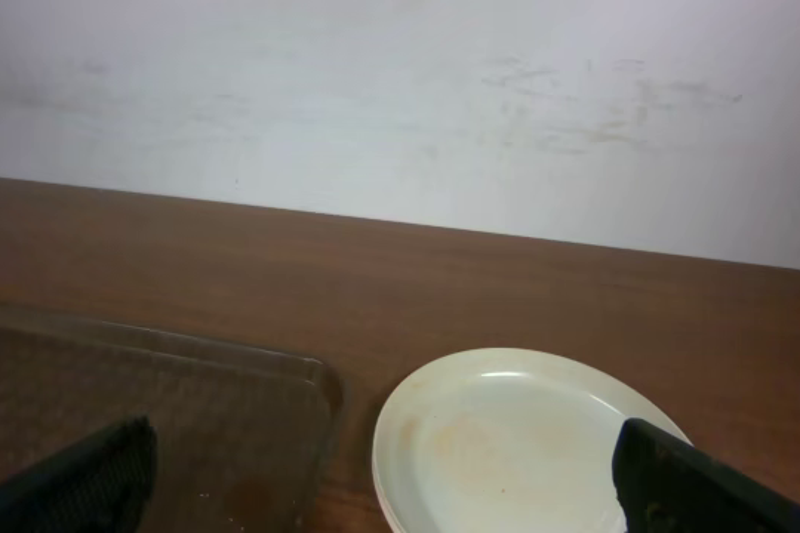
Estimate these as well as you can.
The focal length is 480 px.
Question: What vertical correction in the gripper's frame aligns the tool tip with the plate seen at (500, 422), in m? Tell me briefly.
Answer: Move 0.161 m down.

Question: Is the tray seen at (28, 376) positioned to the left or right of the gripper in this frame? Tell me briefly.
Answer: Should be left.

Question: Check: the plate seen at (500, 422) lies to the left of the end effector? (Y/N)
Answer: N

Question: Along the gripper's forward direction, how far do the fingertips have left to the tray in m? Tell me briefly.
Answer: Around 0.216 m forward.

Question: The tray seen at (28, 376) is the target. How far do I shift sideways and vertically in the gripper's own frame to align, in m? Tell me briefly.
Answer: Shift 0.266 m left and 0.153 m down.

